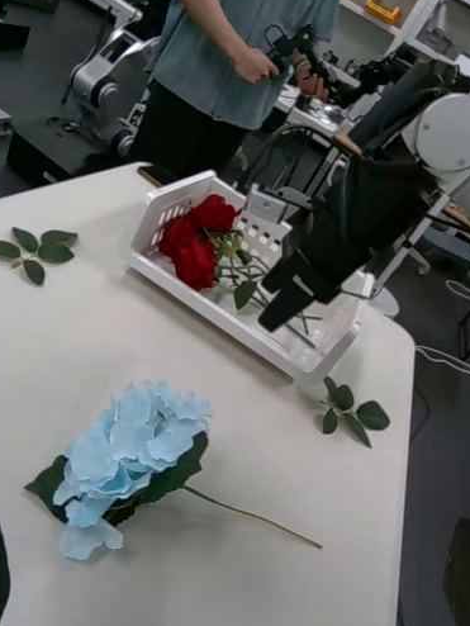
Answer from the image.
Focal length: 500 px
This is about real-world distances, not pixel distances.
The distance separating pixel [442, 349] and pixel [380, 185] is roughly 273.8 cm.
The actual distance between pixel [279, 394] and pixel [161, 153] is close to 107.9 cm.
The photo places pixel [161, 153] at a depth of 154.4 cm.
The camera depth at pixel [326, 323] is 89.4 cm.
Relative to pixel [94, 539], pixel [393, 293] is further back by 284.3 cm.
